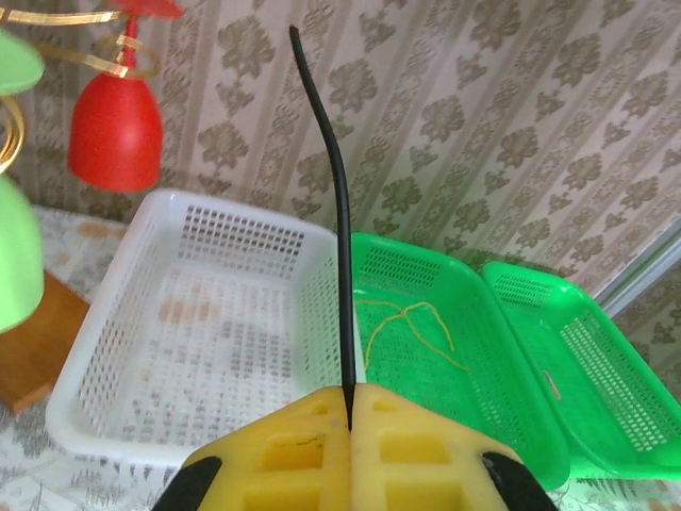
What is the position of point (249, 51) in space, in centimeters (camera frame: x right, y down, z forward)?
(-11.5, -24.9, 50.1)

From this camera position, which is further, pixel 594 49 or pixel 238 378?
pixel 594 49

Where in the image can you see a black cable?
[343, 212]

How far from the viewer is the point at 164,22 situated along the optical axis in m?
0.469

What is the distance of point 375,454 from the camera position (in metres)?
0.064

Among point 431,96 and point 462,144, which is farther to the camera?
point 462,144

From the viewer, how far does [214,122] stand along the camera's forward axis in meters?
0.552

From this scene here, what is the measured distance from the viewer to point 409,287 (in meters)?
0.713

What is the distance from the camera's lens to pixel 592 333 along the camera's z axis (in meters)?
0.759

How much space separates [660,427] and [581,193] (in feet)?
1.272

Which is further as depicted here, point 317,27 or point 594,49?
point 594,49

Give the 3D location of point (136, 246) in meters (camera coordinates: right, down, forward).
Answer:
(-0.228, -0.011, 0.453)

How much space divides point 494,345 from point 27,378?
0.565 metres

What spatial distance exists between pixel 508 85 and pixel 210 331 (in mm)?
520

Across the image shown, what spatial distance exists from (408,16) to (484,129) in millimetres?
201

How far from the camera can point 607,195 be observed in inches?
28.67

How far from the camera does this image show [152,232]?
51.3cm

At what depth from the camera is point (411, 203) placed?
68.2 centimetres
